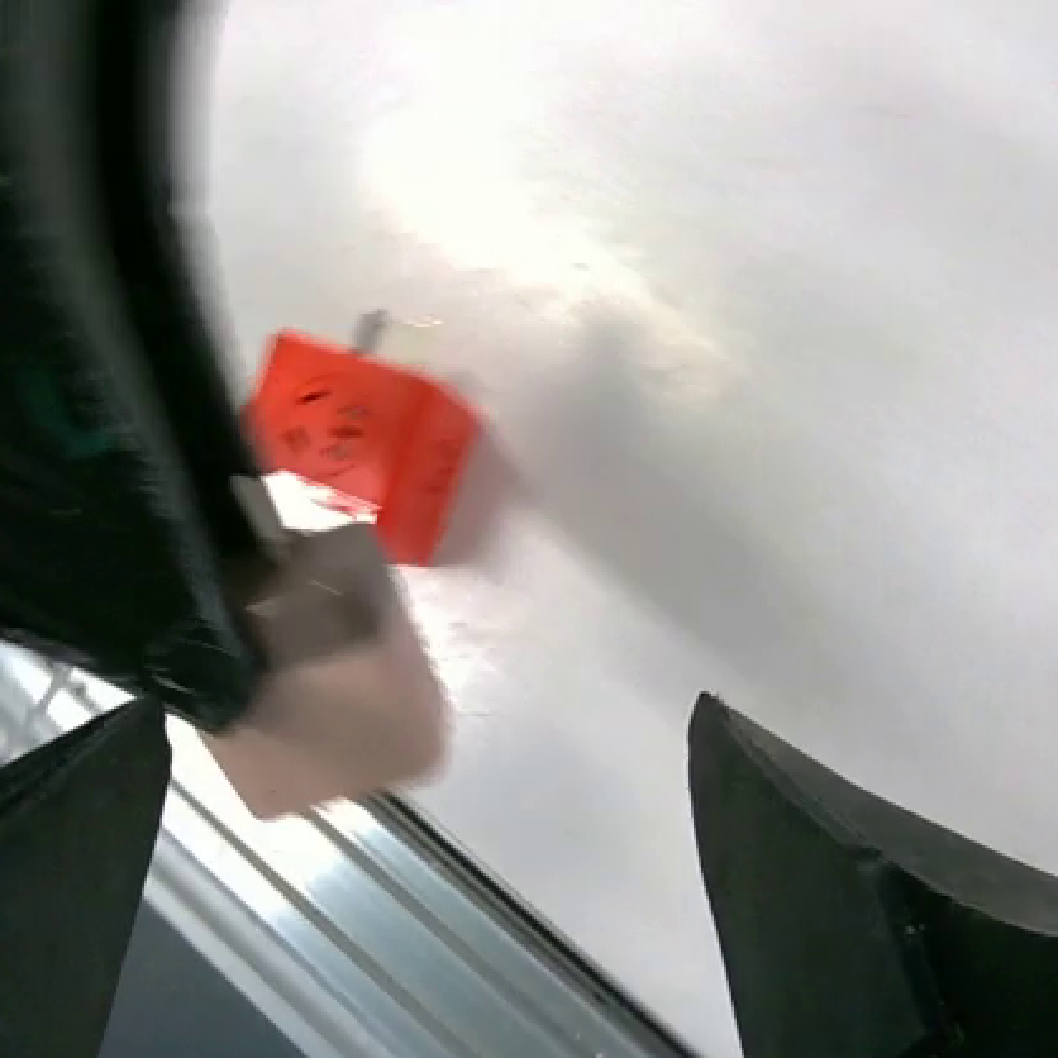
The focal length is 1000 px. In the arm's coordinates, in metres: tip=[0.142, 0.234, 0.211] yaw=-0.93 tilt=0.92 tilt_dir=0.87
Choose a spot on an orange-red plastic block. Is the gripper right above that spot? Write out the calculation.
Orange-red plastic block: at (368, 429)
Spot straight below the gripper: (618, 664)
Gap right in the image ≈ -0.067 m
Gap up in the image ≈ 0.074 m
Image right, in the arm's axes = (cos(yaw), sin(yaw)) = (cos(-0.93), sin(-0.93)) = (0.598, -0.802)
Image up, in the arm's axes = (-sin(yaw), cos(yaw)) = (0.802, 0.598)
Move = gap right × image right + gap up × image up = -0.067 × (0.598, -0.802) + 0.074 × (0.802, 0.598) = (0.019, 0.098) m
New position = tip + move = (0.142, 0.234) + (0.019, 0.098) = (0.161, 0.332) m
Distance to move = √(0.019² + 0.098²) = 0.100 m
Lined up (within 0.02 m)? 0.100 ≥ 0.02, so no
